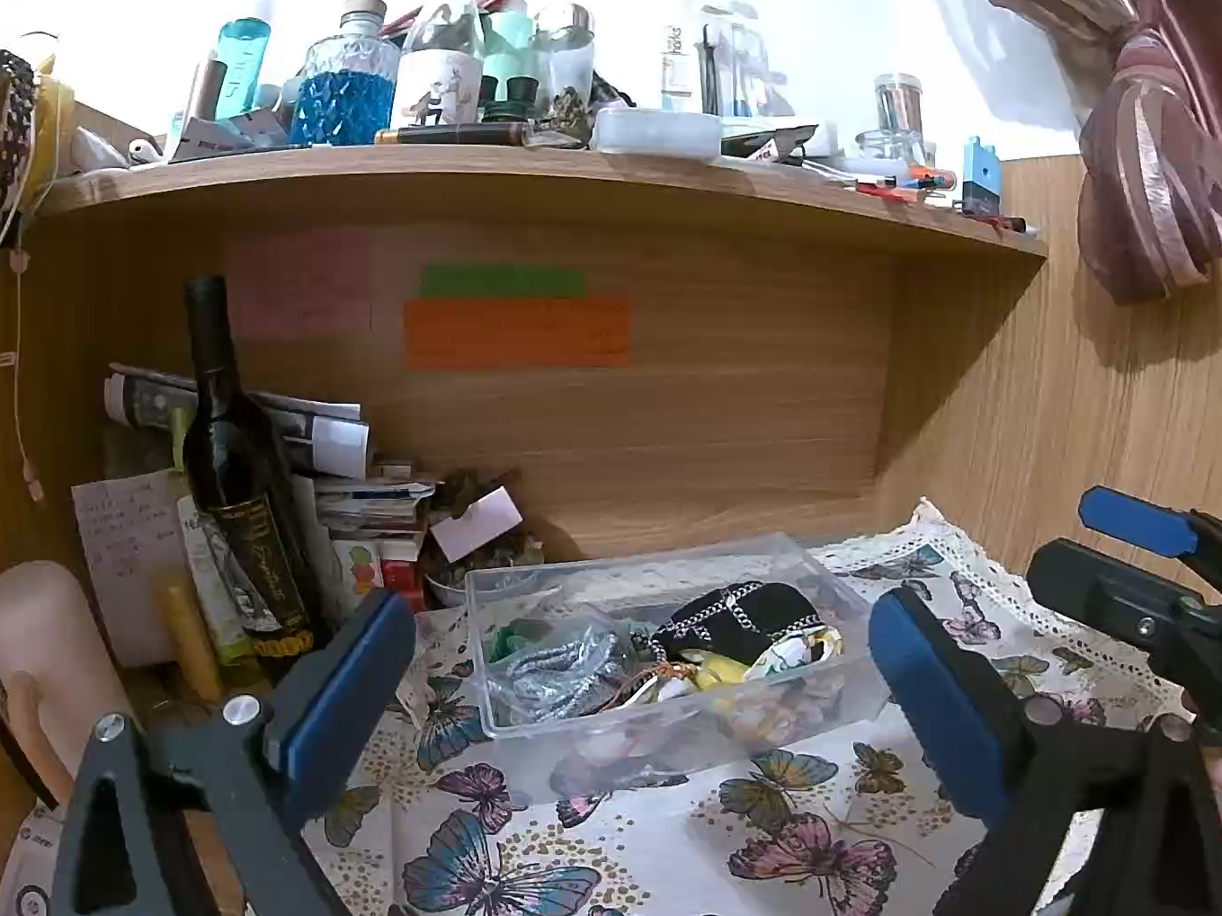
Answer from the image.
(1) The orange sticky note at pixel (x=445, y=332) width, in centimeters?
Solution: around 6.3 centimeters
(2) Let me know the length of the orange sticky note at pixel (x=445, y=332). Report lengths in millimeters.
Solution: around 205 millimeters
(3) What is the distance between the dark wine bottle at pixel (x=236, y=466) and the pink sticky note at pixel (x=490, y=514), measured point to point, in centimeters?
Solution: around 21.7 centimeters
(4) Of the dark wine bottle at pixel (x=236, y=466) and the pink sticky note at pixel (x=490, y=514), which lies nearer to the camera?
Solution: the dark wine bottle
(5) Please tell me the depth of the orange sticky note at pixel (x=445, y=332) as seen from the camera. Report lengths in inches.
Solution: around 18.1 inches
